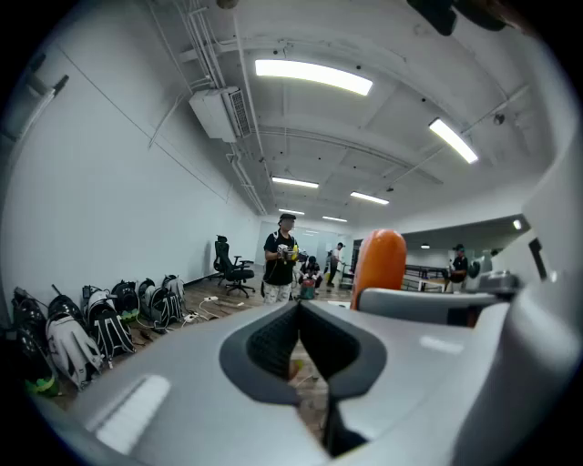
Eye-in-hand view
**camera to the spot at pixel (x=371, y=184) distance pls
[m] Round it. Leave out the unit.**
3.7

**For the spot at pixel (x=338, y=224) and the spot at pixel (x=201, y=169), which is farther from the camera?**
spot at pixel (x=338, y=224)

**Going by depth from the camera, is the spot at pixel (x=339, y=130) the nearer one relative to the spot at pixel (x=219, y=169)? Yes or no?**
yes

**depth from camera for the spot at pixel (x=347, y=214)
[m] Round it. Leave out the unit.**
5.6

**The spot at pixel (x=408, y=193): less than 8.3 metres from camera? Yes or no?**
yes

**Kindly provide the distance between the spot at pixel (x=219, y=169) and the spot at pixel (x=201, y=169). [m] Round it. Leave out the unit.**
0.6

